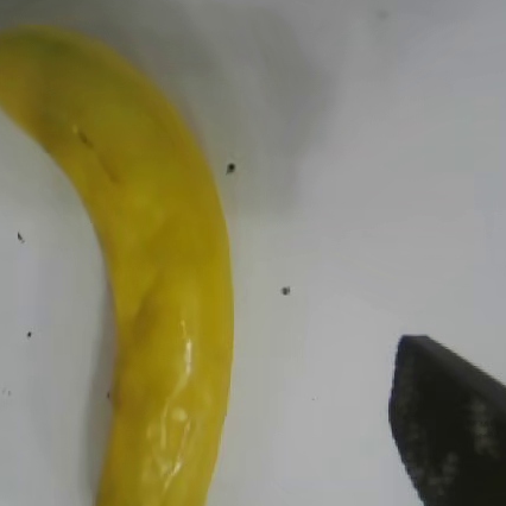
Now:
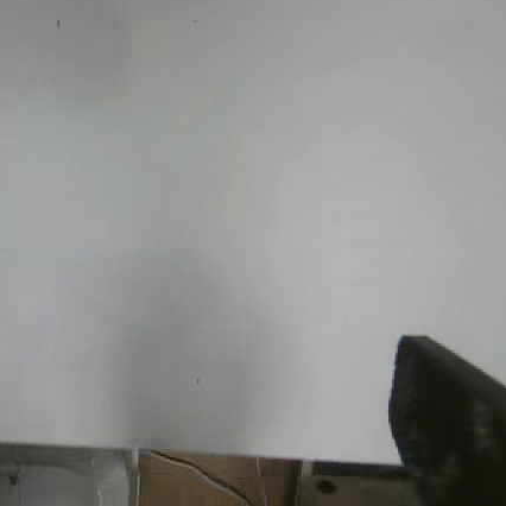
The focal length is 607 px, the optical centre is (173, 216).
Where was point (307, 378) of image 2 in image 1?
out of view
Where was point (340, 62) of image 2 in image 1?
out of view
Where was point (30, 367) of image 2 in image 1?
out of view
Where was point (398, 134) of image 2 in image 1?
out of view
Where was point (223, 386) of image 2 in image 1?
out of view
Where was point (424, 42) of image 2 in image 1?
out of view
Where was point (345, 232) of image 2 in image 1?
out of view
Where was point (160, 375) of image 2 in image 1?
out of view
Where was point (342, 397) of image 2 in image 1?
out of view
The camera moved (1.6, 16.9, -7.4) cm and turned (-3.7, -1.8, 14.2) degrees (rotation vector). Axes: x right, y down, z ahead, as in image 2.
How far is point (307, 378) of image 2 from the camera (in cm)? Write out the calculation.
In image 1: out of view, so can't triangulate
Depth by eye ≈ 32.7 cm
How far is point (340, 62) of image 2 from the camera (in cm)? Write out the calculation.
In image 1: out of view, so can't triangulate
Depth by eye ≈ 29.5 cm
